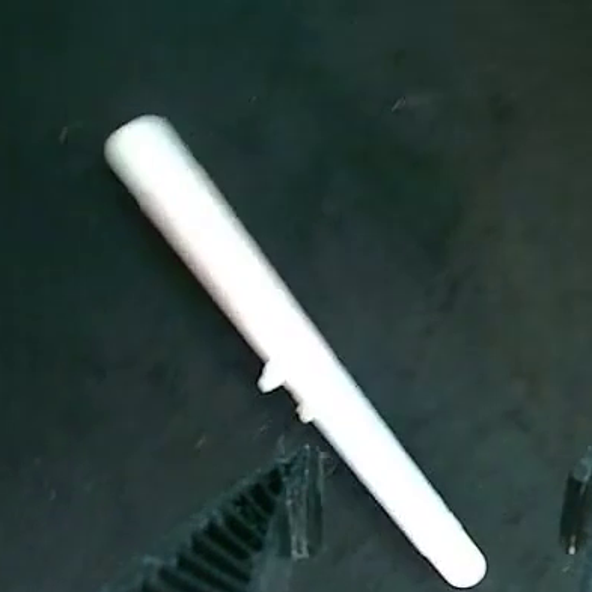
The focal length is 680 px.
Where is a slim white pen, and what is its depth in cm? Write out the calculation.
Location: (282, 339)
Edges: (121, 126), (455, 586)
Size in pixels = √((455 − 121)² + (586 − 126)²) = 568 px
True size ≈ 15.3 cm
Depth = focal length × true size ÷ size in pixels = 680 × 15.3 ÷ 568 = 18.3 cm
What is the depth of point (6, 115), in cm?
16.5
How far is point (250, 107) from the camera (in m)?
0.182
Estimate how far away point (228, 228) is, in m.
0.175
